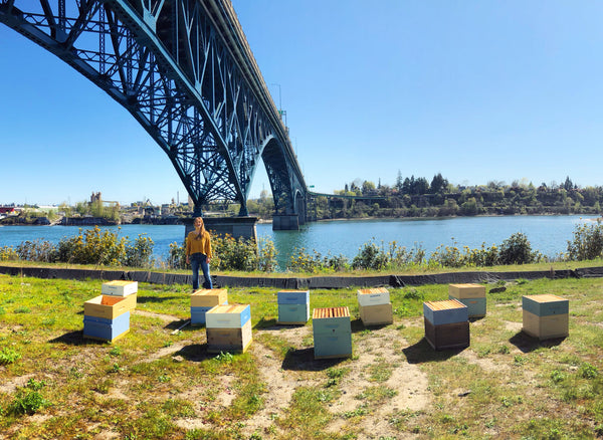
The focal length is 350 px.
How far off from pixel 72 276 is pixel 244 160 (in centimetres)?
2143

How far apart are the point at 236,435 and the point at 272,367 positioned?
1928 millimetres

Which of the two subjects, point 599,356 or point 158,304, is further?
point 158,304

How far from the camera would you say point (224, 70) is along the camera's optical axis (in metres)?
24.8

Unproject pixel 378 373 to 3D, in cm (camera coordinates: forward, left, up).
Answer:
(551, -122, -243)

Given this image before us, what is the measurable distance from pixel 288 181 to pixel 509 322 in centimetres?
6099

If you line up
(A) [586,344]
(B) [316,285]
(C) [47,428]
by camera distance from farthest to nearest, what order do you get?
1. (B) [316,285]
2. (A) [586,344]
3. (C) [47,428]

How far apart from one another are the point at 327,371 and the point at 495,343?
10.1ft

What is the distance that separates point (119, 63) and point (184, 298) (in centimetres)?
1268

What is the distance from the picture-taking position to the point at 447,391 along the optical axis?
4746 millimetres

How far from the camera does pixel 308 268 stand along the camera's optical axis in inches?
634

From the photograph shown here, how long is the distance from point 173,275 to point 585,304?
12.1 meters

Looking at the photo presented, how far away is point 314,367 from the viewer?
19.5 feet

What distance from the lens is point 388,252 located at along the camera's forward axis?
17188 mm

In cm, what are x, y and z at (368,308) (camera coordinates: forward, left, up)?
(780, -150, -200)

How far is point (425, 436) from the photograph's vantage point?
3.84 metres

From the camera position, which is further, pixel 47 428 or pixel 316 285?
pixel 316 285

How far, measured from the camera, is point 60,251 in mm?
15945

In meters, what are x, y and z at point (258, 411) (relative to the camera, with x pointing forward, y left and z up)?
(4.57, 0.56, -2.52)

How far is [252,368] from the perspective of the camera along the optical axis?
19.1 ft

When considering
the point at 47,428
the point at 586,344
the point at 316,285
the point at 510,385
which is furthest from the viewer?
the point at 316,285

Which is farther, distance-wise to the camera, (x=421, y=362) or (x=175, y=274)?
(x=175, y=274)

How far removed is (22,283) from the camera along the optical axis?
10125 mm
